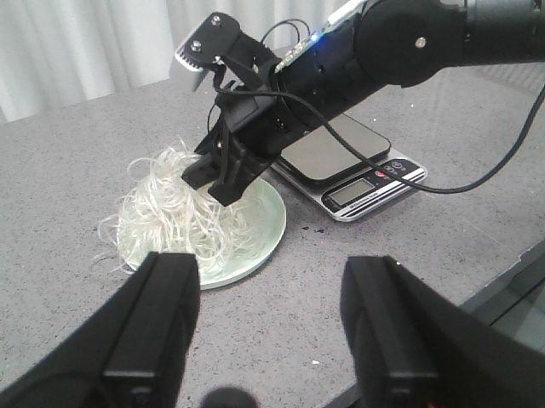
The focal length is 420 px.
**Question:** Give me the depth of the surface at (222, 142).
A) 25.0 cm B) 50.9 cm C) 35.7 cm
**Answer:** C) 35.7 cm

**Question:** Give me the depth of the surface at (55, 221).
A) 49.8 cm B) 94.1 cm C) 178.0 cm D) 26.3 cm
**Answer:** A) 49.8 cm

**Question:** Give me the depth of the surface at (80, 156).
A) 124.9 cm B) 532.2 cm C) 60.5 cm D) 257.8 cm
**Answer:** C) 60.5 cm

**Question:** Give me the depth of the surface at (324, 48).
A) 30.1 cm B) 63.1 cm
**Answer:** A) 30.1 cm

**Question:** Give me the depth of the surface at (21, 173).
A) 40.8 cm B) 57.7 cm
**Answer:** B) 57.7 cm

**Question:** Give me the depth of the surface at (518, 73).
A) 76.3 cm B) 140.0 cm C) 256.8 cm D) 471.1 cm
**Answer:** A) 76.3 cm

